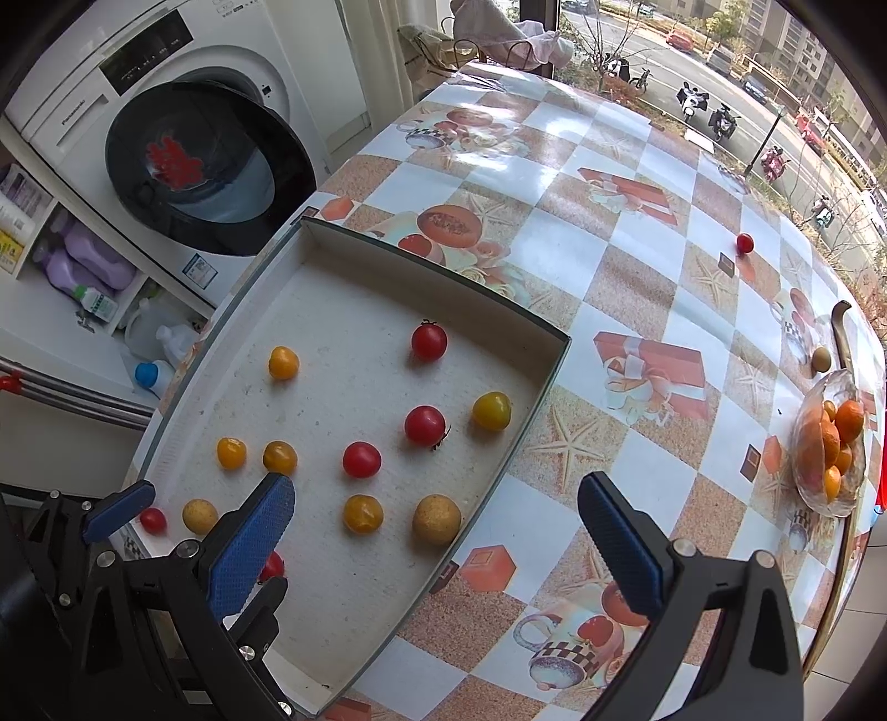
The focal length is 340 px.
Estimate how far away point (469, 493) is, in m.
0.190
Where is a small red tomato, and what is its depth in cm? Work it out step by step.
Location: (361, 461)
Edge pixels: (342, 460), (381, 460)
Span in the image = 381 − 342 = 39 px
True span ≈ 2.2 cm
Depth = focal length × true span ÷ span in the image = 340 × 2.2 ÷ 39 = 19.2 cm
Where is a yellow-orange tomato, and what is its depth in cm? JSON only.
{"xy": [229, 449], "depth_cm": 19.2}
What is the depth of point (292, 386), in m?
0.217
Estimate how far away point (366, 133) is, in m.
1.098
